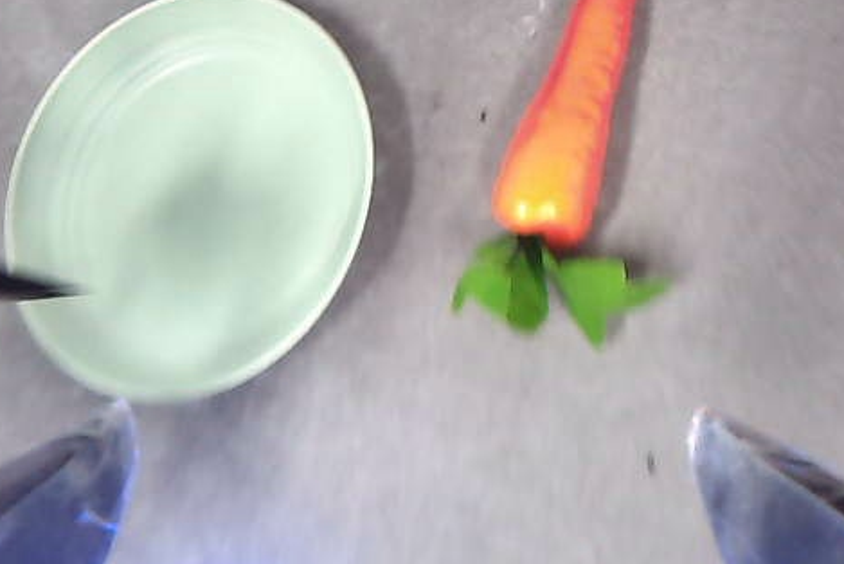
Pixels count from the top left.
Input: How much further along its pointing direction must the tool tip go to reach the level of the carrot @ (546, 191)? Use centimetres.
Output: 19.4 centimetres
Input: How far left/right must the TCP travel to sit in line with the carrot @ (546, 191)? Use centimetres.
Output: 5.0 centimetres to the right
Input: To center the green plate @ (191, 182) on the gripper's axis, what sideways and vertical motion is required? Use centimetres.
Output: 11.5 centimetres to the left, 3.3 centimetres down
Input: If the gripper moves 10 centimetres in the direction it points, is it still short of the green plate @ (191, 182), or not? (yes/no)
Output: Yes
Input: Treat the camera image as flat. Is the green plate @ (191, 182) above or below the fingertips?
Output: Above
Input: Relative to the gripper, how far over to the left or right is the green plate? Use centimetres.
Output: 11.5 centimetres to the left
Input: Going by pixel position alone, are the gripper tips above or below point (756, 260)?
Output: Below
